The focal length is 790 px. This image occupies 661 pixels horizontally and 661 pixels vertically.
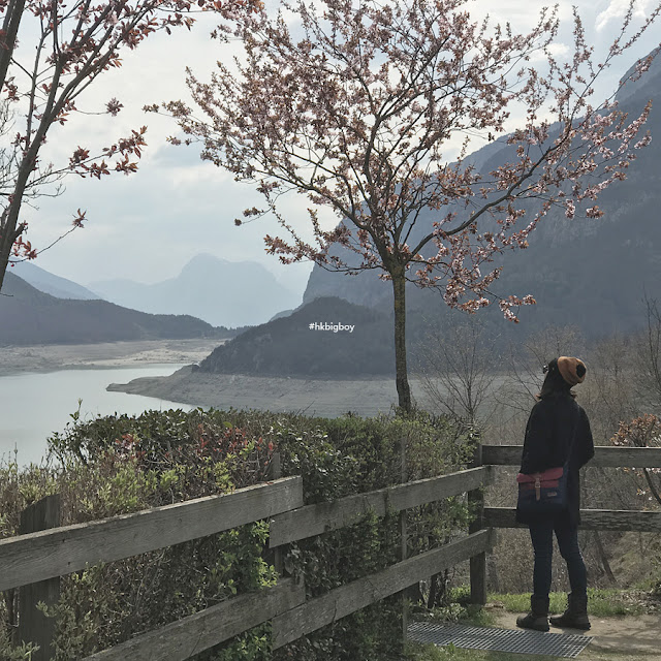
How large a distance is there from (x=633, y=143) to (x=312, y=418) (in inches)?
305

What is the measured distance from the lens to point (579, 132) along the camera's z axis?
35.3 feet

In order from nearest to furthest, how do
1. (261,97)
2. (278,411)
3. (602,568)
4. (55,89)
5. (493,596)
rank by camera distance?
(55,89), (278,411), (493,596), (261,97), (602,568)

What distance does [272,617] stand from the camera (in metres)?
4.51

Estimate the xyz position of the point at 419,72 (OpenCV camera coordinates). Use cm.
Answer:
(115, -332, 1020)

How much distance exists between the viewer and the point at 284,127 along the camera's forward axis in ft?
33.9

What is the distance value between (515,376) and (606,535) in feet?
54.2

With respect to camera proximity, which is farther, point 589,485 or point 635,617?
point 589,485

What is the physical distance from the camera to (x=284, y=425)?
5.39 meters

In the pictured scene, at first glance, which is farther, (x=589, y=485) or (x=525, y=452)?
(x=589, y=485)

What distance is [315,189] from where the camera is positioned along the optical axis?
10492 millimetres

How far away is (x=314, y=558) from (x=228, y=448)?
0.94m

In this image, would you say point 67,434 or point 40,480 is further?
point 67,434

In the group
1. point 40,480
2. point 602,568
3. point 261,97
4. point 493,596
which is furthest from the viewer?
point 602,568

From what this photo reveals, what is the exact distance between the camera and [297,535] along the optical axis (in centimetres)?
478

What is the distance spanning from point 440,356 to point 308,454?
147 ft

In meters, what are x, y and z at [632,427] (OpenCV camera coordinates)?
(4.46, 1.43, 11.67)

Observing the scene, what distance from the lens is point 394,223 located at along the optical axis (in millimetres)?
9922

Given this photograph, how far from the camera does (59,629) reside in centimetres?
317

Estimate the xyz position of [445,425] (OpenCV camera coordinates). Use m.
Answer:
(1.03, 0.84, 7.05)

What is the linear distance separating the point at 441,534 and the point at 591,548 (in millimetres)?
34414

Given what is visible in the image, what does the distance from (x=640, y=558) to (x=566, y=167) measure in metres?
21.8

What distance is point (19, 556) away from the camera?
114 inches
